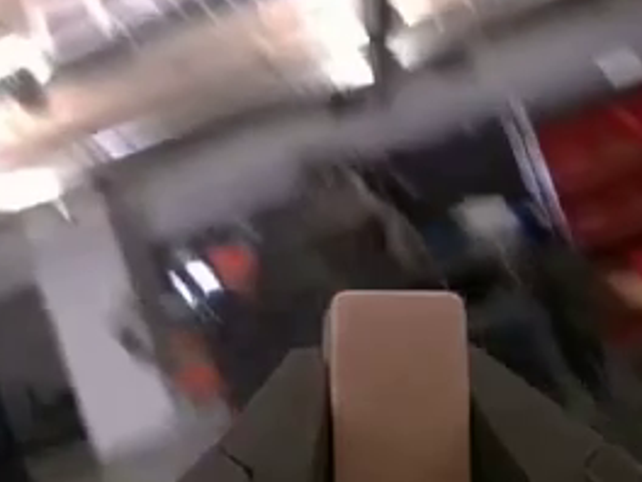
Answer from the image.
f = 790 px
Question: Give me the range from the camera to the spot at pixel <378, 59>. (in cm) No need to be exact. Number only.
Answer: 431

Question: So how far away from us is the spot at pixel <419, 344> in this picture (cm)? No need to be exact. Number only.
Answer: 9

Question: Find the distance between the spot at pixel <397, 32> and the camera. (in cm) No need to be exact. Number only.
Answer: 417

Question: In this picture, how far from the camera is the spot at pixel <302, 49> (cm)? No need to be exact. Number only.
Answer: 438

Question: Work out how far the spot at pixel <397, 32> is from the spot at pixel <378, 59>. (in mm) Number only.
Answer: 198

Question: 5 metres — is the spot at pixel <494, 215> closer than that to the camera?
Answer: Yes.

